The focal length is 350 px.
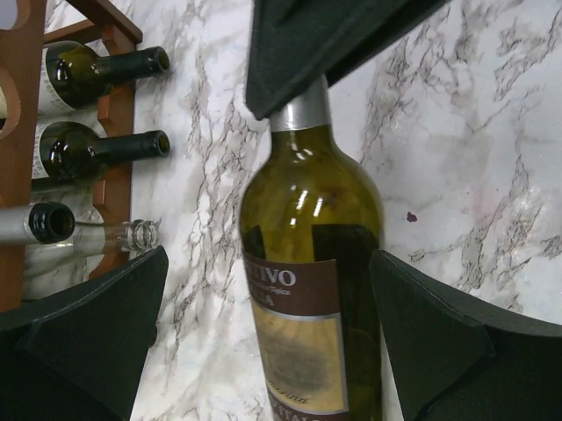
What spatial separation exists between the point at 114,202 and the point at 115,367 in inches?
11.77

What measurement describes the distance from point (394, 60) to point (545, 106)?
13.0 centimetres

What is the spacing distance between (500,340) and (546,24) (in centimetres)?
33.9

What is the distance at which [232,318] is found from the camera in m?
0.33

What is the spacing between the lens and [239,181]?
0.35 metres

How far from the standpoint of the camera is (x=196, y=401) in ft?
1.08

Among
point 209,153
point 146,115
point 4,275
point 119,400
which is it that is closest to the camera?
point 119,400

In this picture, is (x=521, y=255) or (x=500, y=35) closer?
(x=521, y=255)

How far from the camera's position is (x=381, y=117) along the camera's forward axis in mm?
315

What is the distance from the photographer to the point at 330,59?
12.8 centimetres

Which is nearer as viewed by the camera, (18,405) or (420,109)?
(18,405)

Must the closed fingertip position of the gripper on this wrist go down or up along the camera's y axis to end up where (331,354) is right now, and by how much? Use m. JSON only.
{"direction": "down", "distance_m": 0.046}

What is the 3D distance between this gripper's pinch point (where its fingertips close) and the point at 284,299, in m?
0.02

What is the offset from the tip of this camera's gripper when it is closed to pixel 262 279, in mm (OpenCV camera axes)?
(-3, 11, 9)

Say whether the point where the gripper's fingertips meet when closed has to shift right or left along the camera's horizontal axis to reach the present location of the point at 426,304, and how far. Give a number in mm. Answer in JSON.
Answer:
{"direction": "right", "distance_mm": 45}

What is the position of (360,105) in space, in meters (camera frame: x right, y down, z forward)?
(0.072, -0.103, 0.324)

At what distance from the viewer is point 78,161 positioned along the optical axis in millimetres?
354

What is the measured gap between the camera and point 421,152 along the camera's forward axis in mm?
300

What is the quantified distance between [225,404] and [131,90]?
1.180 feet

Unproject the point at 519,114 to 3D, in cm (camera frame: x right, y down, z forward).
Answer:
(19.4, -8.3, 28.0)

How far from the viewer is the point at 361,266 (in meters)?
0.15

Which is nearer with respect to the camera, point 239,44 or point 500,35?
point 500,35

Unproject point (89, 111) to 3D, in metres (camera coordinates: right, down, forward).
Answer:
(-0.230, -0.122, 0.403)

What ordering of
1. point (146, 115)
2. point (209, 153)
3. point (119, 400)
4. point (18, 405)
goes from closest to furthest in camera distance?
point (18, 405) < point (119, 400) < point (209, 153) < point (146, 115)

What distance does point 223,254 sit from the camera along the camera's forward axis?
34.4cm

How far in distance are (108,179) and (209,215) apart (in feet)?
0.38

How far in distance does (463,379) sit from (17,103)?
13.89 inches
